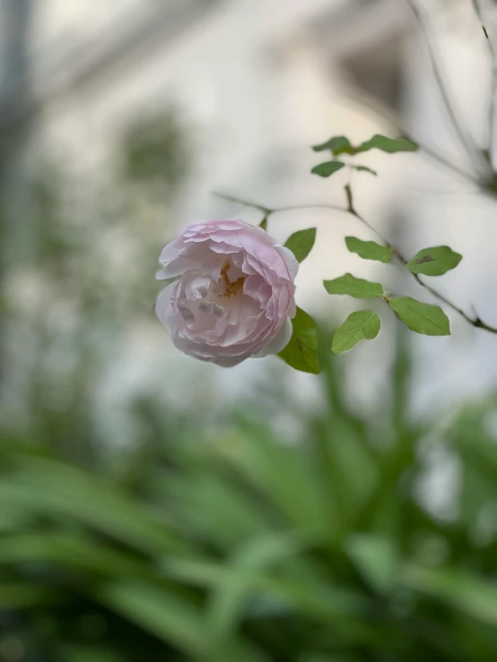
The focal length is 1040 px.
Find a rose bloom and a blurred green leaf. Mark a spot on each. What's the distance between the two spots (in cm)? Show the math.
Rose bloom: pixel (227, 292), depth ≈ 56.3 cm
Blurred green leaf: pixel (302, 344), depth ≈ 55.8 cm
Offset in the image plane ≈ 5.0 cm
Depth offset = 56.3 - 55.8 = 0.5 cm
Total distance = √(offset in the image plane² + depth offset²) = √(5.0² + 0.5²) = 5.0 cm
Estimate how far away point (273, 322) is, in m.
0.519
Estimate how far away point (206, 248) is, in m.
0.554
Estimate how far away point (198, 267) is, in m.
0.559
